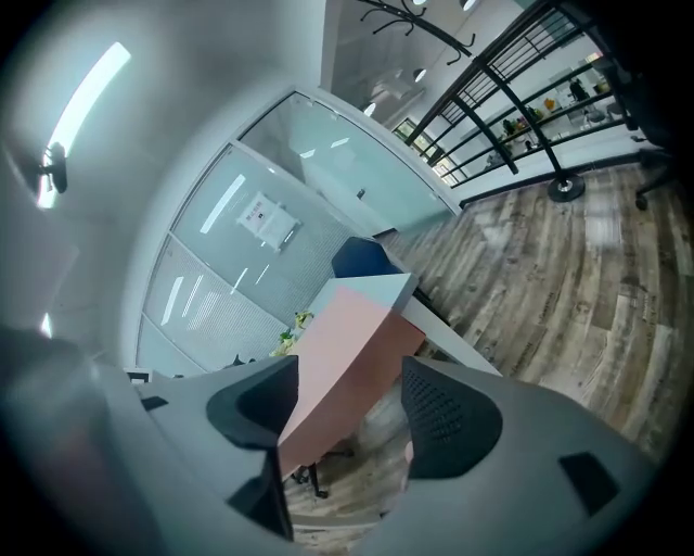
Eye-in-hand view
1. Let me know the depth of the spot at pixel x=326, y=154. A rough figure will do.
The depth is 1.9 metres.
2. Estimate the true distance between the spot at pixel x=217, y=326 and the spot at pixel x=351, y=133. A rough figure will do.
The distance is about 2.5 metres.
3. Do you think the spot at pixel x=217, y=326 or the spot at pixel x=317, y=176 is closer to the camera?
Closer: the spot at pixel x=217, y=326
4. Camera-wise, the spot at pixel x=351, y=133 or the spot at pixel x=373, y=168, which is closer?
The nearer one is the spot at pixel x=351, y=133.
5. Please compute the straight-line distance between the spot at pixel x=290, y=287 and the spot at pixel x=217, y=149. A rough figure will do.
I get 1.6 metres.
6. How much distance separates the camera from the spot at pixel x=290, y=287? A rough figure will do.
Maybe 1.5 metres.
